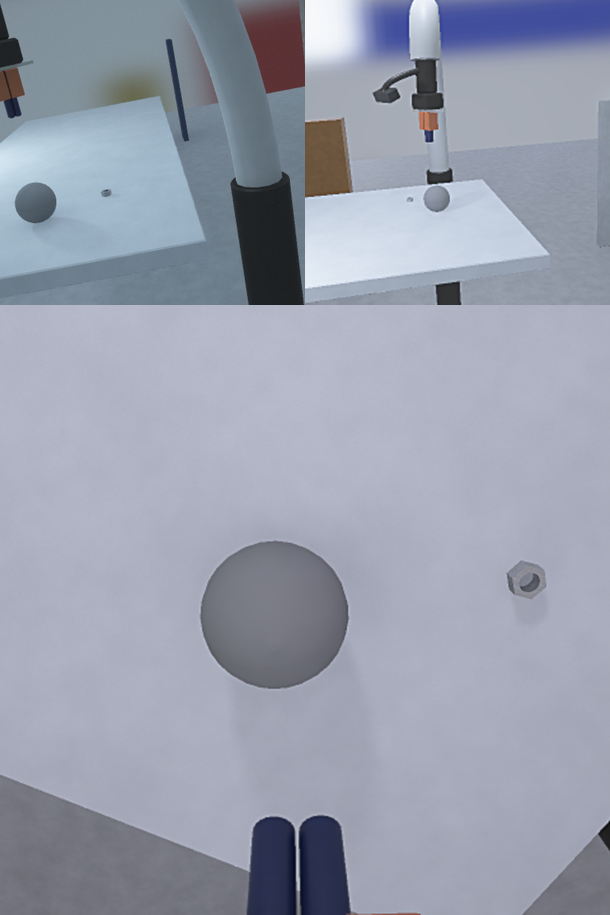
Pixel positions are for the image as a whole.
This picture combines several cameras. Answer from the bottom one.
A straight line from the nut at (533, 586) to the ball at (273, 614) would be 144 mm long.
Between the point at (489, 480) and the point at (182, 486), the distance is 145 mm.
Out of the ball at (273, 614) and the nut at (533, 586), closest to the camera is the ball.
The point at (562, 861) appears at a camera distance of 383 mm.
